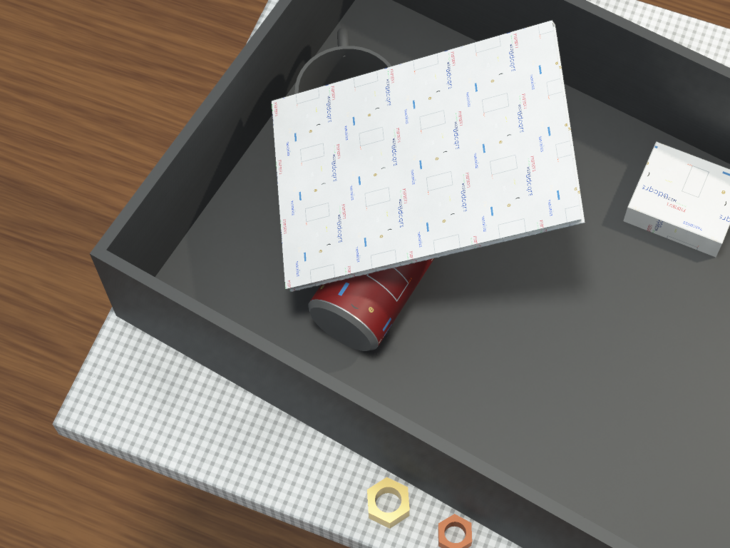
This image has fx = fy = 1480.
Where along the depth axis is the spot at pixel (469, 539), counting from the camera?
1.14 metres
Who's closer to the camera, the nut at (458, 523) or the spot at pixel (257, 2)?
The nut at (458, 523)
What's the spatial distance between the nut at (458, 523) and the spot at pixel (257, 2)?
1.31 metres
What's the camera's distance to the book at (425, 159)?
1.16 metres
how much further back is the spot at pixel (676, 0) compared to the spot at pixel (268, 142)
0.97 metres
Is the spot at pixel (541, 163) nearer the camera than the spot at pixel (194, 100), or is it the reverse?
The spot at pixel (541, 163)
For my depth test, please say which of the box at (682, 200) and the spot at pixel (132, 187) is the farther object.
The spot at pixel (132, 187)
